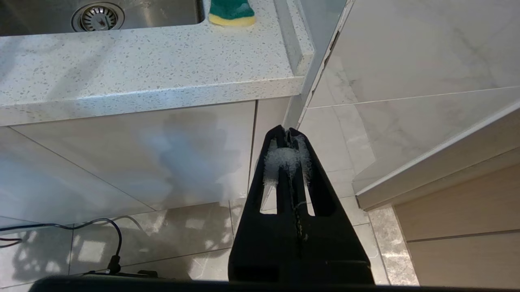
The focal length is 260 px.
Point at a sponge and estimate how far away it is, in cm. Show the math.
Position in the image: (232, 13)
Edge pixels: (209, 13), (254, 13)
Size in pixels = 254 − 209 = 45 px
Physical size ≈ 5.4 cm
Distance = focal length × physical size / size in pixels = 260 × 5.4 / 45 = 31.2 cm
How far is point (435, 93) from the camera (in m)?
0.352
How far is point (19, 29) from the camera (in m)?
0.343
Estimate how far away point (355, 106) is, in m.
0.356
